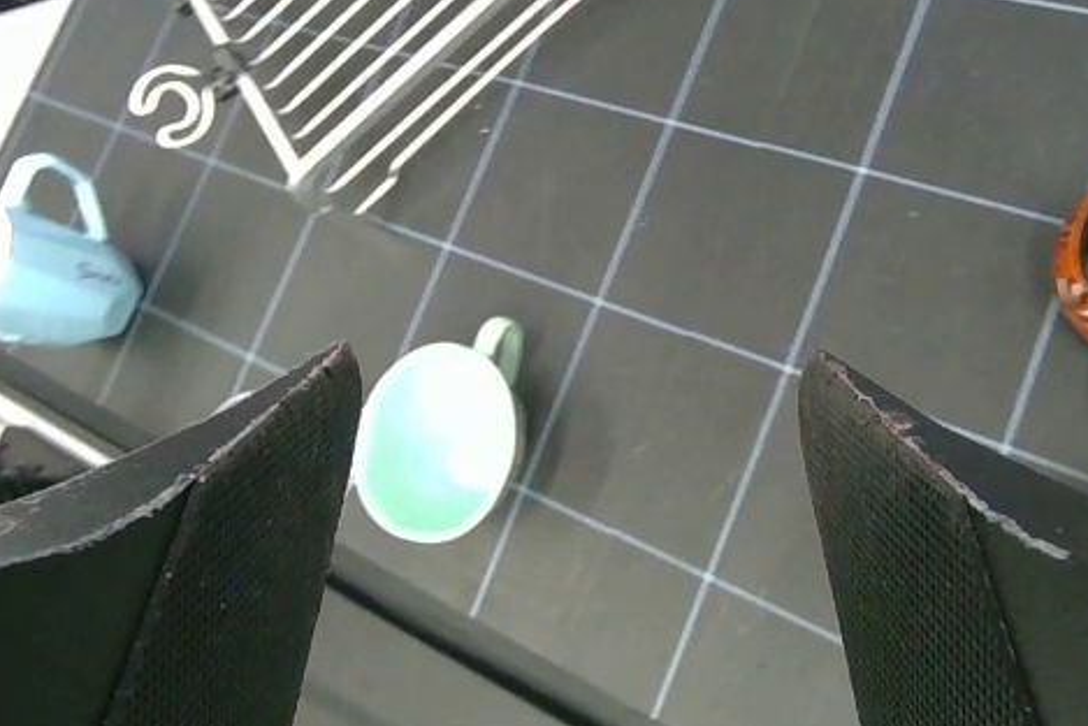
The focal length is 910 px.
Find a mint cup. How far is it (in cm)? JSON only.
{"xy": [441, 416], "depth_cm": 48.6}
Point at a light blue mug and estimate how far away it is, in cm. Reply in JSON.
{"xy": [15, 277], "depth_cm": 52.0}
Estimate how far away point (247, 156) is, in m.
0.61
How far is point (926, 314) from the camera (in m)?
0.43
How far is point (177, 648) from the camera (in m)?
0.08
